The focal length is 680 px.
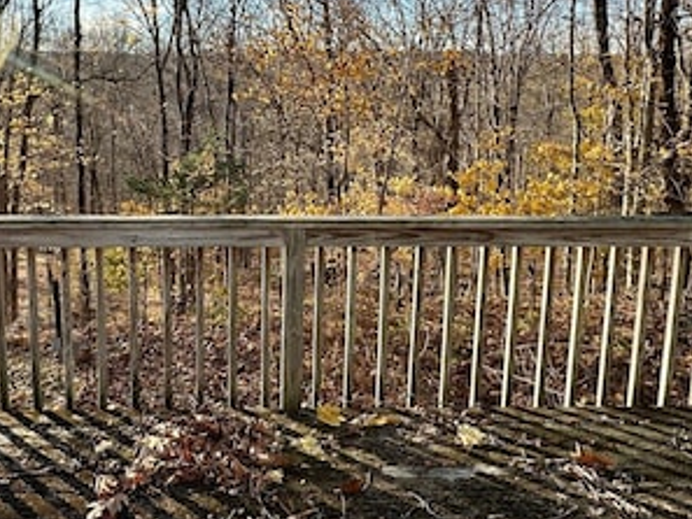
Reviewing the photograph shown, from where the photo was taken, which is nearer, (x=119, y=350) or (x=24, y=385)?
(x=24, y=385)

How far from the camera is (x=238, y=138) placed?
15.0 m

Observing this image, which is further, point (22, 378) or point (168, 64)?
point (168, 64)

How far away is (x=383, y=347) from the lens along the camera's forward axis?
3.28m

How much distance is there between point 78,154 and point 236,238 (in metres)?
10.1

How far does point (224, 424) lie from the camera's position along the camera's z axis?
3.00m

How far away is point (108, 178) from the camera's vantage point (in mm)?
19315

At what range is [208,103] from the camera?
545 inches

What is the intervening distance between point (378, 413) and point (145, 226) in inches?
52.7

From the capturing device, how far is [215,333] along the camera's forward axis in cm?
887

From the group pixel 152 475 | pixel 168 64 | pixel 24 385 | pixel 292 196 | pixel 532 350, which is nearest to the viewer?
pixel 152 475

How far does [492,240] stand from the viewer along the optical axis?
313 cm

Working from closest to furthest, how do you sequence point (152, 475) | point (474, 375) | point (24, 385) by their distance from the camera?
point (152, 475) → point (474, 375) → point (24, 385)

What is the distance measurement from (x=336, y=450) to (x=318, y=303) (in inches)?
23.6

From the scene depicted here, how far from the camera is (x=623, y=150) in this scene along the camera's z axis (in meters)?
7.65

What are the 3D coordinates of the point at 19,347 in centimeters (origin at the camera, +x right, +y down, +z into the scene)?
(-413, 111, 825)

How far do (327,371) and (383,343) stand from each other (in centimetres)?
454

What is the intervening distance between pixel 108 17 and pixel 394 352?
894cm

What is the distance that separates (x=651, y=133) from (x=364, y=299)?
165 inches

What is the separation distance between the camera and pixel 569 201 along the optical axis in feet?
26.2

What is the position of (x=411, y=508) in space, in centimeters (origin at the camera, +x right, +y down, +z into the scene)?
(20, 85, 257)

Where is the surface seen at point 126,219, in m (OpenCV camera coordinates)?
(-0.92, -0.17, 2.72)
